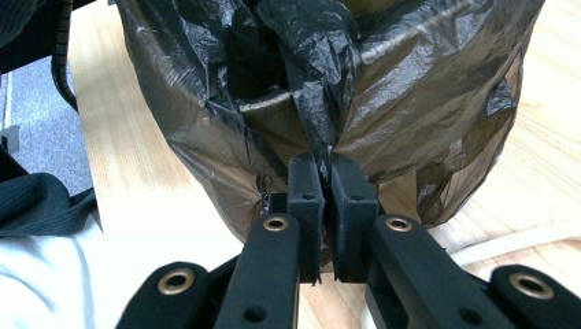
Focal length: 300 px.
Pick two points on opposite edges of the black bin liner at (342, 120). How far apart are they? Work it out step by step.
Actual size ~ 16.4 cm
Edge pixels: (156, 120), (513, 120)
Apparent size = 513 - 156 = 357 px
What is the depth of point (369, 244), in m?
0.076
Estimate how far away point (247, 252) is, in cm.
6.2
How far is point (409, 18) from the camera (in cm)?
8.4
